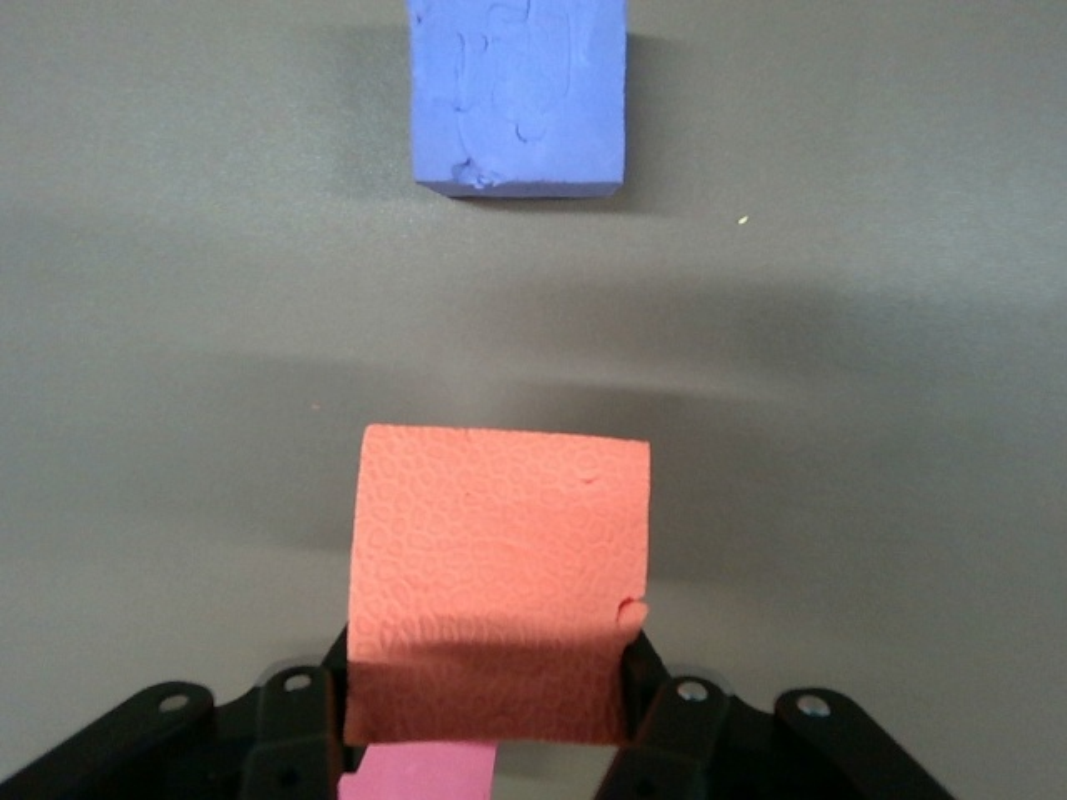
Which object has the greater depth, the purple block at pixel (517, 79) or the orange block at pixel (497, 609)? the purple block
